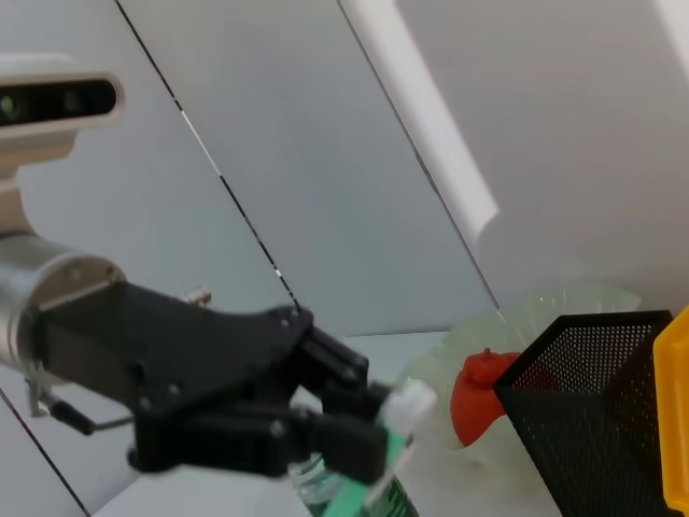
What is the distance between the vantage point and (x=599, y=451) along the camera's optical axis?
323 mm

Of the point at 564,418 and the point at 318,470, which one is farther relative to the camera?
the point at 318,470

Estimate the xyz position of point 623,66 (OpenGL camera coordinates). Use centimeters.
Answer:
(19.5, 13.9, -47.2)

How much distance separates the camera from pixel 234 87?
83.6cm

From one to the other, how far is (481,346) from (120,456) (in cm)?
54.4

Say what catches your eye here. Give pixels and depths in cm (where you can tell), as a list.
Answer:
- fruit plate (560, 307)
- orange (484, 393): 48.4 cm

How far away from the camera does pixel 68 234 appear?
866 millimetres

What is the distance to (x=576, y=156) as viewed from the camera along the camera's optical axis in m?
0.538

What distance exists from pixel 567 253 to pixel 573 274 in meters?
0.022

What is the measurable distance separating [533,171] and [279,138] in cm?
36.2

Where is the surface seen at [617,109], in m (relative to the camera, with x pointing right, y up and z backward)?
(0.198, 0.113, -0.492)

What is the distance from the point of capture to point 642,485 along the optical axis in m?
0.314

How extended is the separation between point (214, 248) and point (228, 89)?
240mm

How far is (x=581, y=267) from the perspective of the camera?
594mm

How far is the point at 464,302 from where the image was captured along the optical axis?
73.9 cm

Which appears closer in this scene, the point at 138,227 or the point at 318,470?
the point at 318,470

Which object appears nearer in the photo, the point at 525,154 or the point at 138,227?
the point at 525,154

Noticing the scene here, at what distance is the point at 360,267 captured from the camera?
33.49 inches
